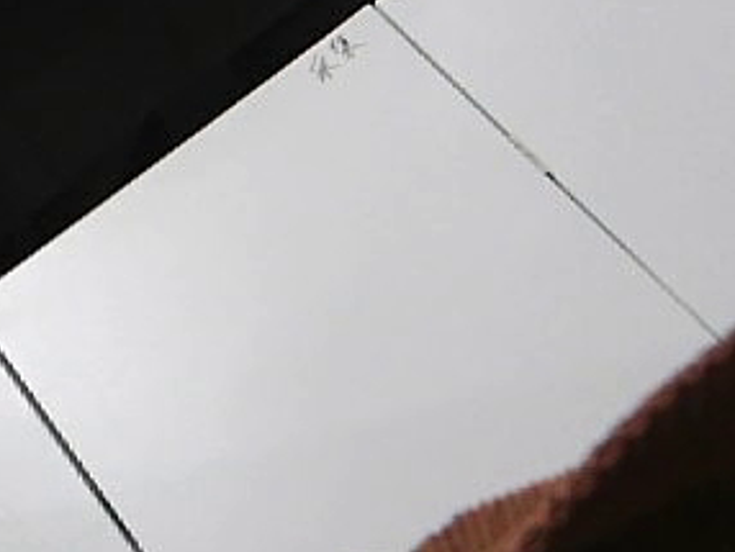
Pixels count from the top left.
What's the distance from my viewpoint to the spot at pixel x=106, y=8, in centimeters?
It's 236.3 cm away.
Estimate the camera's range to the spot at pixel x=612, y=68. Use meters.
Maybe 0.855 m.
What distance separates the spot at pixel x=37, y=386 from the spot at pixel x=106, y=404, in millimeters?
Just about 51 mm.
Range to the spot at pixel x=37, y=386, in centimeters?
It's roughly 81.7 cm from the lens.
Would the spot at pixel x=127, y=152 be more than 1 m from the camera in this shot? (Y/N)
Y
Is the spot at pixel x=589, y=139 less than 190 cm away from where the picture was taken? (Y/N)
Y
